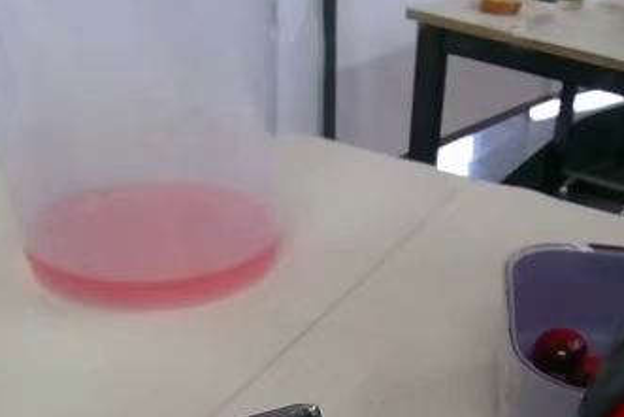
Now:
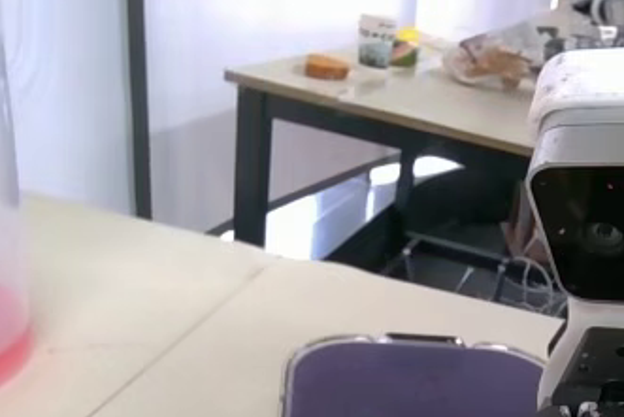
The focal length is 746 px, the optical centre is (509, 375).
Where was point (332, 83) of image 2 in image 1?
[506, 19]
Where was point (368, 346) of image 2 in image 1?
[573, 254]
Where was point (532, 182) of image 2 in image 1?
moved
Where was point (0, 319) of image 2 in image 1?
[256, 227]
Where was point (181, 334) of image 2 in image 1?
[395, 247]
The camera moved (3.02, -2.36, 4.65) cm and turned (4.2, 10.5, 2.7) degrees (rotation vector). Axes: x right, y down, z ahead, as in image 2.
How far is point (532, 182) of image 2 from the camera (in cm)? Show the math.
Match in image 1: it moved, so can't triangulate
Estimated depth ≈ 13.2 cm
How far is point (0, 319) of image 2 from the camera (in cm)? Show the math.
Match in image 1: (256, 227)
Lens distortion: too large to triangulate
Estimated depth ≈ 44.3 cm
